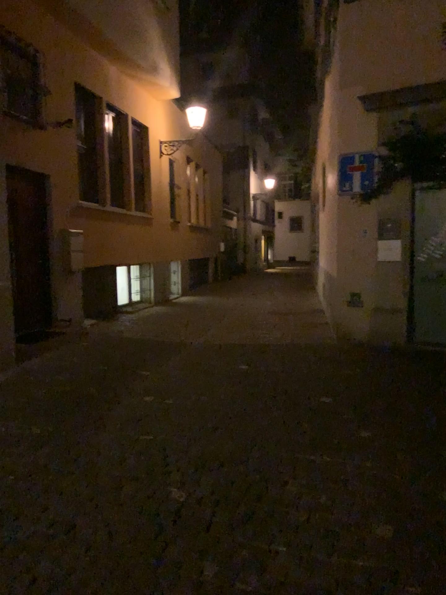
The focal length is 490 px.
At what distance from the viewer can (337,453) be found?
345cm

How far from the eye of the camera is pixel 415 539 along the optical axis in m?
2.50

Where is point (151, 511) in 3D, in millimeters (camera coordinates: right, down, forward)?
(-403, 1251, 2803)

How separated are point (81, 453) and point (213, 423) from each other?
1078 mm

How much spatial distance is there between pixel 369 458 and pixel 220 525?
1239mm

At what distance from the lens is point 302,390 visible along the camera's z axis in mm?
4781

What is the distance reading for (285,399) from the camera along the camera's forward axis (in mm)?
4547

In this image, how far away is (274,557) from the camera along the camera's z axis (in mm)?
2398

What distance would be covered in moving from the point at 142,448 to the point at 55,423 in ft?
3.00

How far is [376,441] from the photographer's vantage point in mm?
3607

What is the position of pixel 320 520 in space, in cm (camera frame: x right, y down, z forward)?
(54, 125, 268)

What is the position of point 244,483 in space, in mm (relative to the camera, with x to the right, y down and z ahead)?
(137, 1201, 3080)

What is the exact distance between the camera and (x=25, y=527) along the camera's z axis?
2.62 m

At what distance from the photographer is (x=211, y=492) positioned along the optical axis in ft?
9.78

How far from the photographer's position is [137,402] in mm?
4602
